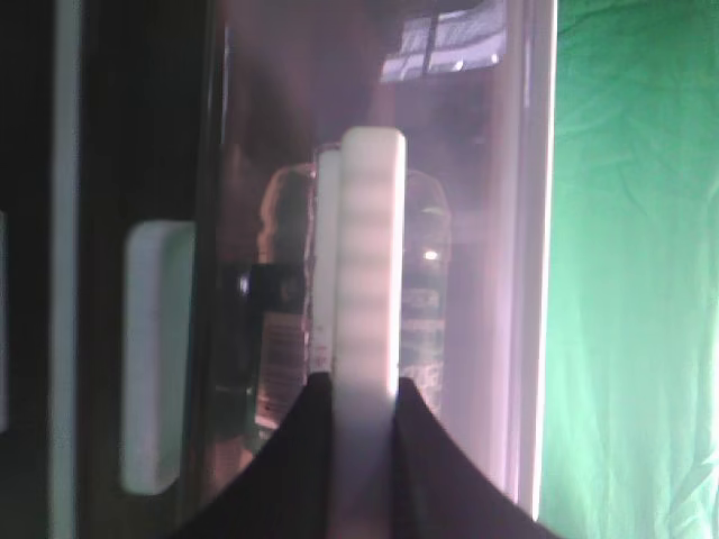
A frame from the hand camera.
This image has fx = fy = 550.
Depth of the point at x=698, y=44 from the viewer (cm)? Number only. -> 37.0
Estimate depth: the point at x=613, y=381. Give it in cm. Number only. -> 39.5
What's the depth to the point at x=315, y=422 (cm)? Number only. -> 9.2
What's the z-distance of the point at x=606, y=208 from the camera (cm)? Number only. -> 38.8
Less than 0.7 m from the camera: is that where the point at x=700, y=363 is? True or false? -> true
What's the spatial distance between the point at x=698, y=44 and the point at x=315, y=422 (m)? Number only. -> 0.398
